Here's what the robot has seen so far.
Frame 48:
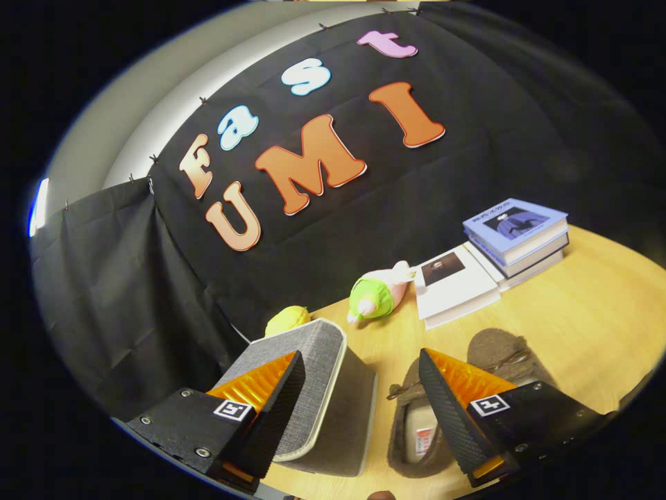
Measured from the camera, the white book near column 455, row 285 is 42 cm away.
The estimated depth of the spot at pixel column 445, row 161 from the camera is 64 cm.
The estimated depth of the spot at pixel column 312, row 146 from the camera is 75 cm.
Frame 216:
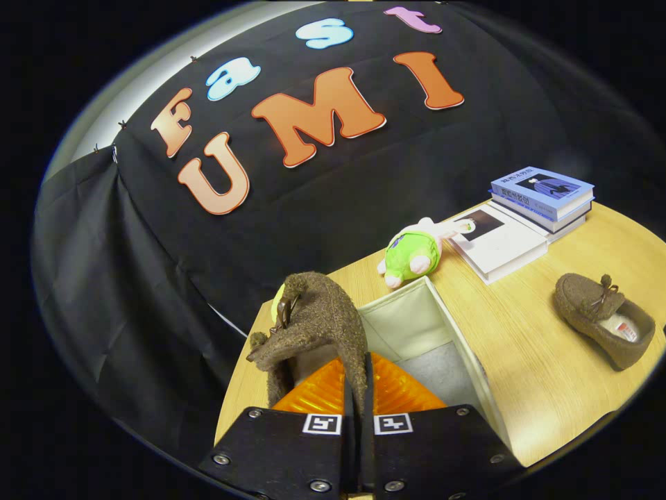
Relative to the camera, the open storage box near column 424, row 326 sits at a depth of 28 cm.
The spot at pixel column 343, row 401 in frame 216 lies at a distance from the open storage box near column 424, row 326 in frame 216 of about 23 cm.
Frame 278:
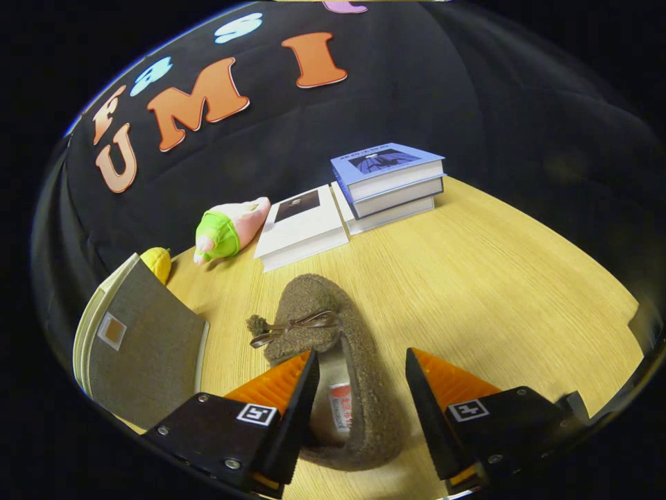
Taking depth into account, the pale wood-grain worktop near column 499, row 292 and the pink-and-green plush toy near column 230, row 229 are 48 cm apart.
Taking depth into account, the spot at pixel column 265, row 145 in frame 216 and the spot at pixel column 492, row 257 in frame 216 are 74 cm apart.
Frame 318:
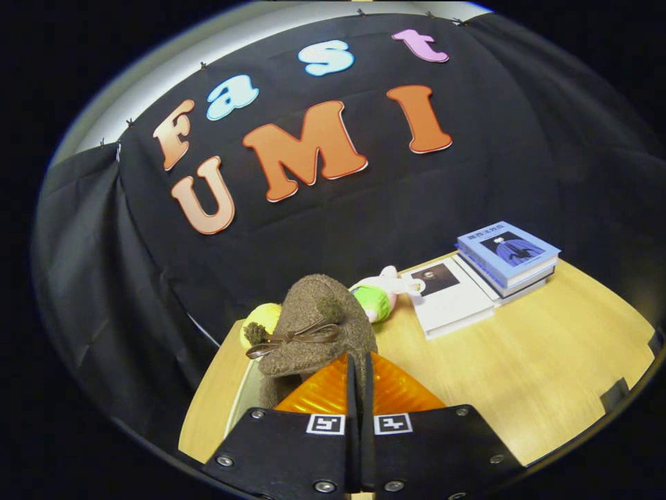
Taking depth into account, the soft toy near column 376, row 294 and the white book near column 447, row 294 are 17 cm apart.
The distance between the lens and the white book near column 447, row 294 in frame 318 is 48 cm.
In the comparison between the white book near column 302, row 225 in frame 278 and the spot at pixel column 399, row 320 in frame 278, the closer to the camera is the spot at pixel column 399, row 320 in frame 278.
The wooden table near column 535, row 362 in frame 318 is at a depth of 22 cm.
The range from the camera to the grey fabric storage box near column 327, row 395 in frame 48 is 21 cm.
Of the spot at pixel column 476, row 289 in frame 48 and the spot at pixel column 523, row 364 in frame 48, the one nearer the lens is the spot at pixel column 523, row 364 in frame 48.
